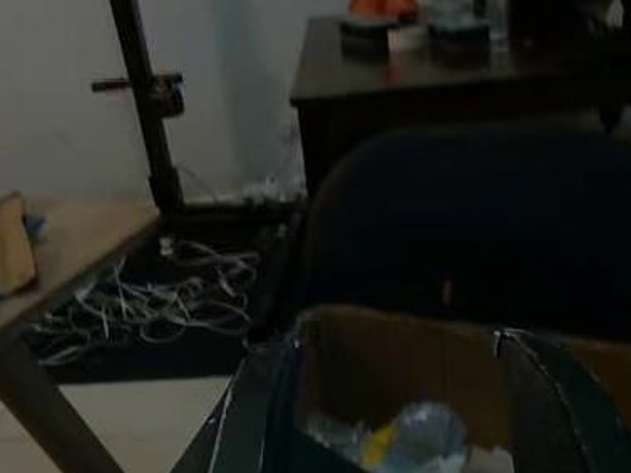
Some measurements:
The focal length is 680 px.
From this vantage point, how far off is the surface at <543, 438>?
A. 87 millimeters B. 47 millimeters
A. 87 millimeters
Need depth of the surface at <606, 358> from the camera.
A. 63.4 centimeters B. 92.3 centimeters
A. 63.4 centimeters
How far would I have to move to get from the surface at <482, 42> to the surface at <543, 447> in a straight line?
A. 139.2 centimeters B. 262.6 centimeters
A. 139.2 centimeters
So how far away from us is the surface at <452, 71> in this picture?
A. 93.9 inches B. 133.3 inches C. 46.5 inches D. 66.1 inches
C. 46.5 inches
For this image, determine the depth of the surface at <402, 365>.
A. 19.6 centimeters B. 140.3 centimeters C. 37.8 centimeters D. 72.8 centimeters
D. 72.8 centimeters
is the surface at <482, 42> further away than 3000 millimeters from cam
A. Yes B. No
B. No
